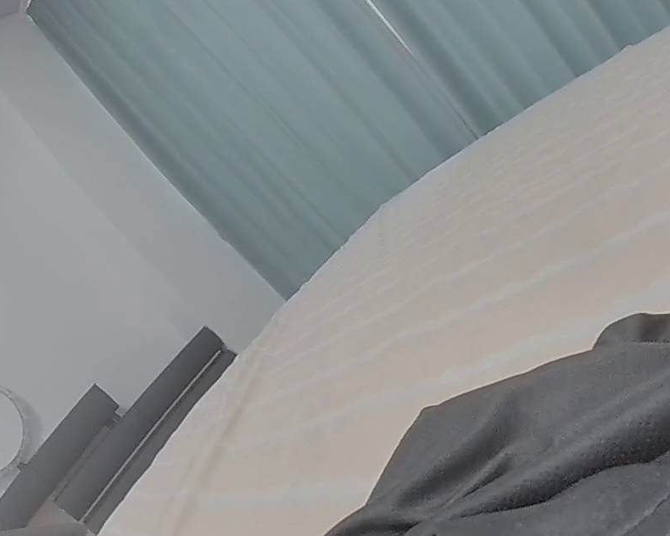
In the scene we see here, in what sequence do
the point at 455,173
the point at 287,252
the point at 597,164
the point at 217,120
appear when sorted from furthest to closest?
the point at 287,252
the point at 217,120
the point at 455,173
the point at 597,164

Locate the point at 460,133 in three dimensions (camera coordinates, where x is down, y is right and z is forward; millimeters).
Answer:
(-517, 452, 1607)

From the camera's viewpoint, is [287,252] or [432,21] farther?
[287,252]

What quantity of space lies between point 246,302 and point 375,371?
2348 mm

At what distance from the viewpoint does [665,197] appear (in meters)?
0.24

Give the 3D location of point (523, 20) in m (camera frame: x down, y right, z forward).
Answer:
(-0.831, 0.561, 1.279)

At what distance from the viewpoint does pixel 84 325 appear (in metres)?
2.25

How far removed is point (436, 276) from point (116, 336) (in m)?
2.27

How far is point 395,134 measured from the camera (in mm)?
1756

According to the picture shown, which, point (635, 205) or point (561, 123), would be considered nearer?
point (635, 205)

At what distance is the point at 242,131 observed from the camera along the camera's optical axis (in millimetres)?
2147

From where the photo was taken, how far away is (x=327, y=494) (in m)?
0.26

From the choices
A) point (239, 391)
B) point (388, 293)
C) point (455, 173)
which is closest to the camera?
point (388, 293)

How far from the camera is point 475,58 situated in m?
1.43

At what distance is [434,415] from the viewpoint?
0.722 feet

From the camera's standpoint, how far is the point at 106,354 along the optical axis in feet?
7.39

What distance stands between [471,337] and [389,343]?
12.2cm

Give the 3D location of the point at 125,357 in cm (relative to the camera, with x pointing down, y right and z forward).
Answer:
(43.3, -112.7, 229.1)

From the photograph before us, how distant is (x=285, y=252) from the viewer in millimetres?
2487

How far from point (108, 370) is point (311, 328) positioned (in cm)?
196.5

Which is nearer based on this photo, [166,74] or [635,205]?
[635,205]

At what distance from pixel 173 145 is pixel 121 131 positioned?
1.457 ft

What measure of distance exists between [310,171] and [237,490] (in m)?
1.81
